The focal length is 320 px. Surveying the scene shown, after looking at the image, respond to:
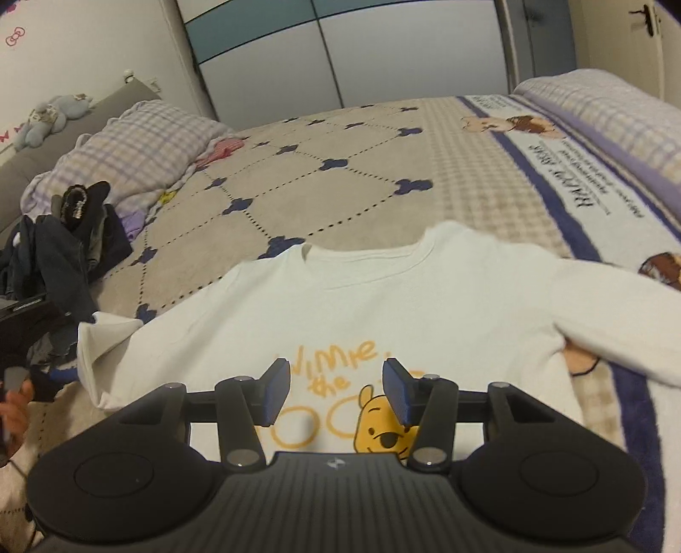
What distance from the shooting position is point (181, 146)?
2.718 ft

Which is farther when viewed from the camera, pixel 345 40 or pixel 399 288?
pixel 345 40

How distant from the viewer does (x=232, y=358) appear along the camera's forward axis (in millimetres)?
260

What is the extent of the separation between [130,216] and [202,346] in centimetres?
56.1

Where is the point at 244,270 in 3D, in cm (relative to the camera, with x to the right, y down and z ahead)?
(-10.1, -2.1, 34.5)

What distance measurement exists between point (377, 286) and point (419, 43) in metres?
1.48

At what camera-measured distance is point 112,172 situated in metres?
0.65

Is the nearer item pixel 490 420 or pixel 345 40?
pixel 490 420

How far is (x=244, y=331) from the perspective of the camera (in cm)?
28.0

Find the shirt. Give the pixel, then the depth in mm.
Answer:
[383, 306], 261 mm

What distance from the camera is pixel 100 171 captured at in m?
0.63

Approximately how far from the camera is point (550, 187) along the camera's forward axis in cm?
35.2

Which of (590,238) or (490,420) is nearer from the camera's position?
(490,420)

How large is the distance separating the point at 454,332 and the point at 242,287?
21.6 centimetres

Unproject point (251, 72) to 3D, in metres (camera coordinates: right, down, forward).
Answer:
(-0.454, -1.175, 1.390)

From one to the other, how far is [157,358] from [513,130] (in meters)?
0.75

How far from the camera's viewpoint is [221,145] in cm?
94.1

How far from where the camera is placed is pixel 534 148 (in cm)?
46.2
